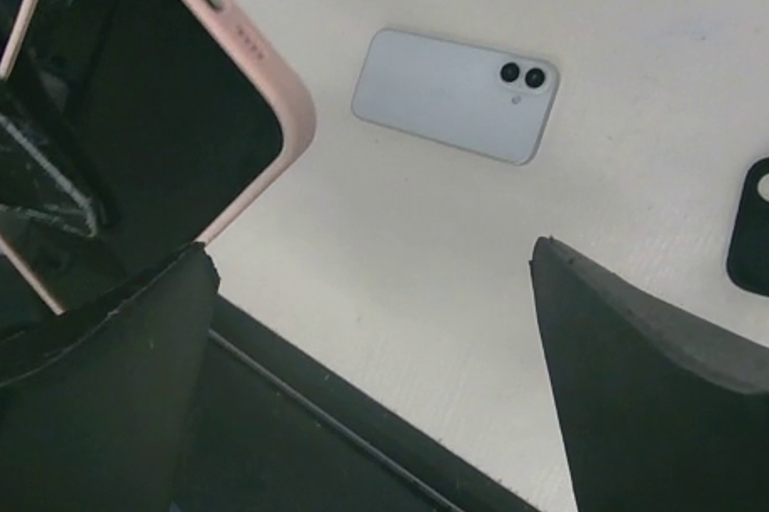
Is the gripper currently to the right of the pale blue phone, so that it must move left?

nope

